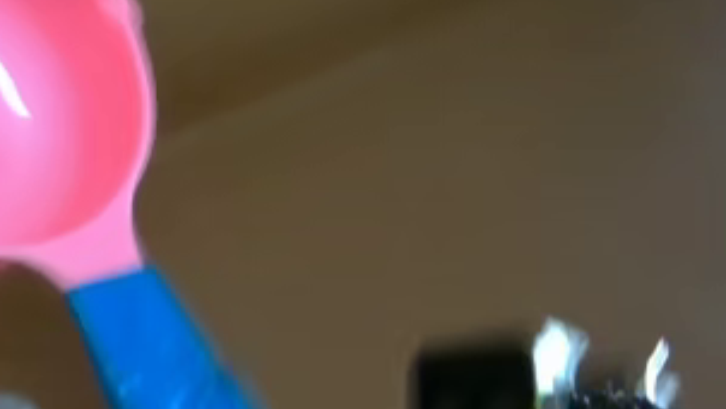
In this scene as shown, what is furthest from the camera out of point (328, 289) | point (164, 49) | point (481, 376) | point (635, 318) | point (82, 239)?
point (328, 289)

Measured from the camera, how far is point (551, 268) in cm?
81.8

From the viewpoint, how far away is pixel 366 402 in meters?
0.84

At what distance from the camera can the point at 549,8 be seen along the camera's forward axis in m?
0.84

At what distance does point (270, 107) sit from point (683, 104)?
0.42 meters

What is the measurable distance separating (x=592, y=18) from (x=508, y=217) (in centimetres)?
22.0

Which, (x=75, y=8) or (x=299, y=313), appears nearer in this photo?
(x=75, y=8)

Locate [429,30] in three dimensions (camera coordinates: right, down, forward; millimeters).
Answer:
(69, -188, 852)

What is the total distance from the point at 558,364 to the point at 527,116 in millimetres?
644

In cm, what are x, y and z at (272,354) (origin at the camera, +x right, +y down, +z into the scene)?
(-10.1, 16.3, 86.0)

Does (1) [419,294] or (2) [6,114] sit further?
(1) [419,294]

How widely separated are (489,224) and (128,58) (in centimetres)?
71.0

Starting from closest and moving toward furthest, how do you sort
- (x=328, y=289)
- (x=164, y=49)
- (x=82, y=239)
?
(x=82, y=239), (x=164, y=49), (x=328, y=289)

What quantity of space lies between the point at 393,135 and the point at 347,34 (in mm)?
123

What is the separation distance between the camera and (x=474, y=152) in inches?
33.12

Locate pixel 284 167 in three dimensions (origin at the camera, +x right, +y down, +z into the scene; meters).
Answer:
(-0.090, -0.042, 0.880)

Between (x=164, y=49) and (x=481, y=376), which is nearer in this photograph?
(x=481, y=376)

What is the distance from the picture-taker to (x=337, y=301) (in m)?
0.85

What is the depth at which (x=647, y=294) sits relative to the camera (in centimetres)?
79.7

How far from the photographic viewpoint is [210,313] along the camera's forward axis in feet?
2.88

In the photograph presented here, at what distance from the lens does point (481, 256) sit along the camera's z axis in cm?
83.2

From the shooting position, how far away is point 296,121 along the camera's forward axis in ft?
2.89

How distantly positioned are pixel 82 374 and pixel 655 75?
2.025 feet
